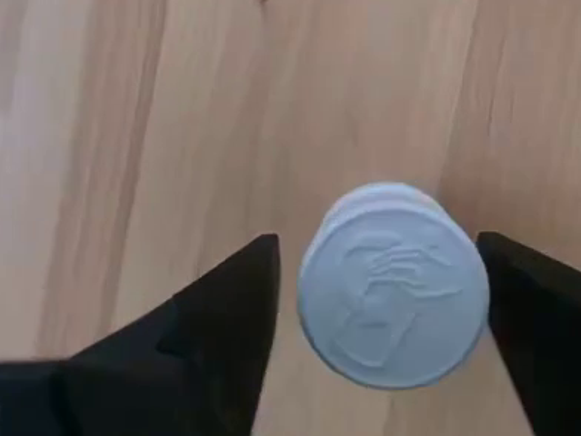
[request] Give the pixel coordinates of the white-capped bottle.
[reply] (392, 285)
